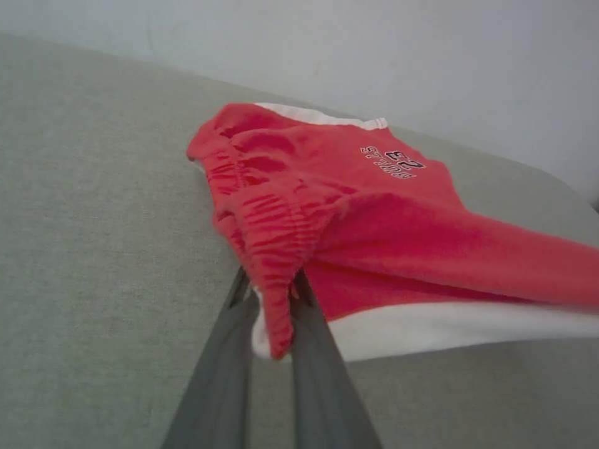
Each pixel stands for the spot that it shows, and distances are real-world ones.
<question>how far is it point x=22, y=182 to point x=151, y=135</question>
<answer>94 millimeters</answer>
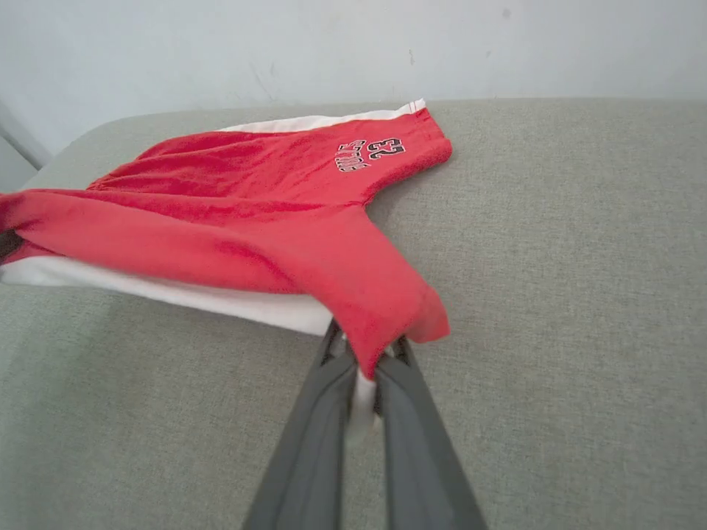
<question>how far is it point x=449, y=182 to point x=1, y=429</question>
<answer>396 millimeters</answer>
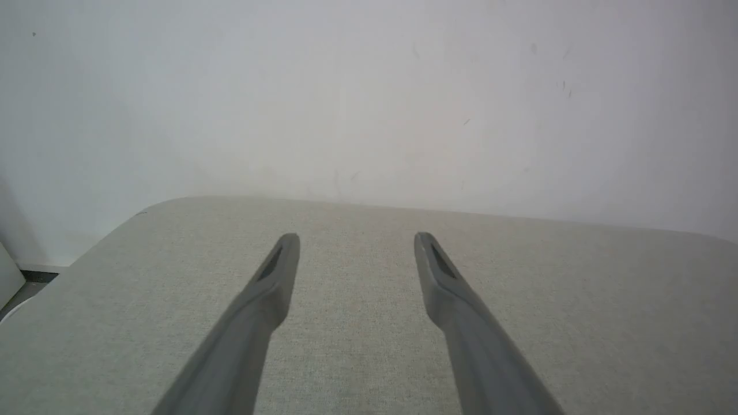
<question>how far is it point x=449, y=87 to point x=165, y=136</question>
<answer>541 millimeters</answer>
